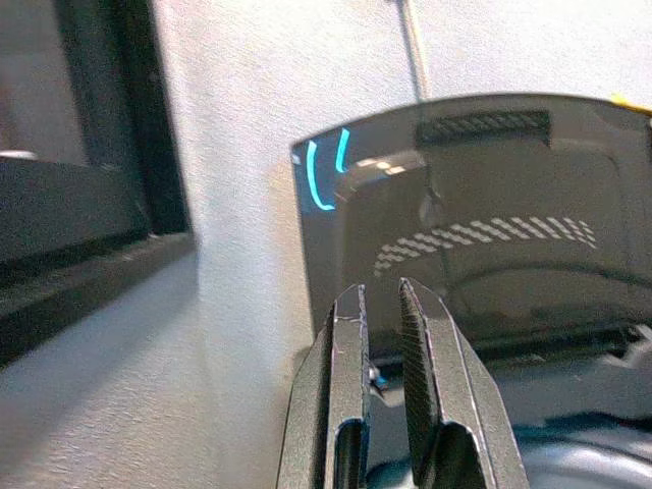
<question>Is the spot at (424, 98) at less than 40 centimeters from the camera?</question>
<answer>No</answer>
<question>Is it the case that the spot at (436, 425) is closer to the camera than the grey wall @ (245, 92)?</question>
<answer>Yes</answer>
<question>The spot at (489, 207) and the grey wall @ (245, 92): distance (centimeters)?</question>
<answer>36.6 centimeters</answer>
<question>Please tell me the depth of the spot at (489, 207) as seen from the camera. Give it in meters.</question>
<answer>0.489 meters</answer>
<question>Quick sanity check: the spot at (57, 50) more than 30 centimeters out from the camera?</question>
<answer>Yes</answer>
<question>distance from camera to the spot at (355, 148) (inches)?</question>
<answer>18.4 inches</answer>
